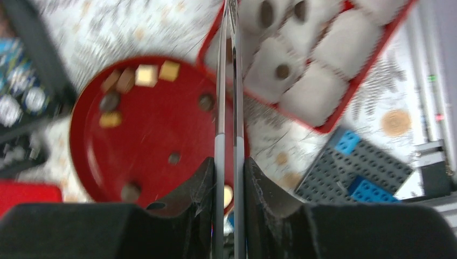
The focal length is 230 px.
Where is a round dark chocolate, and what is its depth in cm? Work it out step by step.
Pixel: (111, 98)
Edges: (105, 112), (115, 91)
Apparent size = sqrt((115 - 105)^2 + (112 - 91)^2) = 23 px
True size: about 3.7 cm
Depth = focal length * true size / apparent size = 230 * 3.7 / 23 = 37.0 cm
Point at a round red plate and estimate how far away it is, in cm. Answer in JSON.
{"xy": [119, 154], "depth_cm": 40.1}
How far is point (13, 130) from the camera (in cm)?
36.2
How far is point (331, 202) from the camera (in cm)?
36.4
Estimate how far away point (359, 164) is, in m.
0.348
